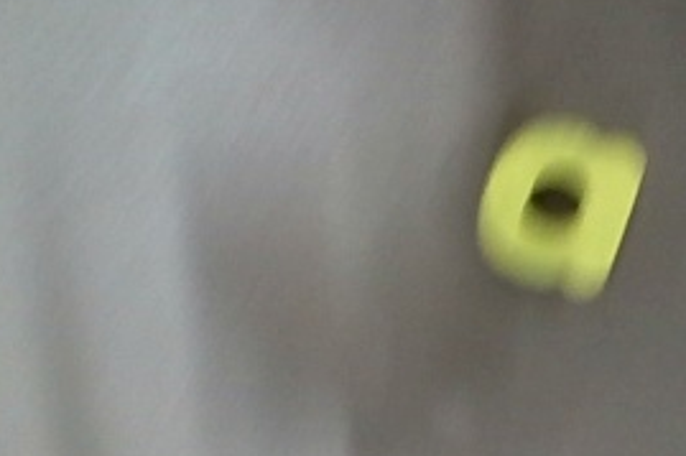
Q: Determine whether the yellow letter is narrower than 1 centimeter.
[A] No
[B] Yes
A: [A]
